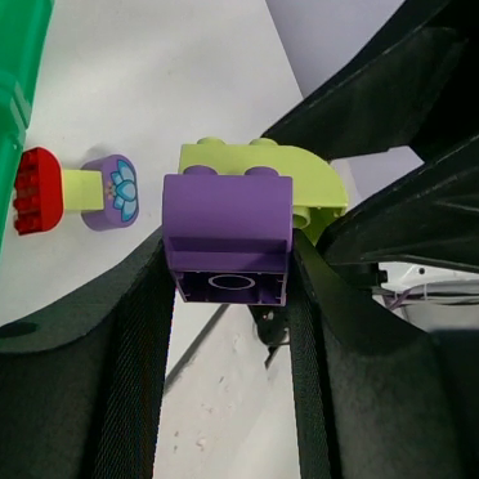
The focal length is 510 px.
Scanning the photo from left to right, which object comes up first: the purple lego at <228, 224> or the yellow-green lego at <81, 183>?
the yellow-green lego
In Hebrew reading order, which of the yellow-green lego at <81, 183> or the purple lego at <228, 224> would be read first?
the purple lego
